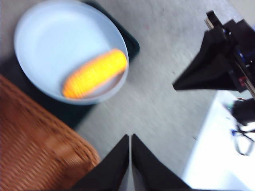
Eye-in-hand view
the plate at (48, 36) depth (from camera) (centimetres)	35.7
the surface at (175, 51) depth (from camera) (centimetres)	48.7
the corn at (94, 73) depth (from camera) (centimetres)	33.1
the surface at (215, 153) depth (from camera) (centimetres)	43.5
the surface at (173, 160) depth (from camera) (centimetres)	38.8
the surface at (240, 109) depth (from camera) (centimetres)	47.9
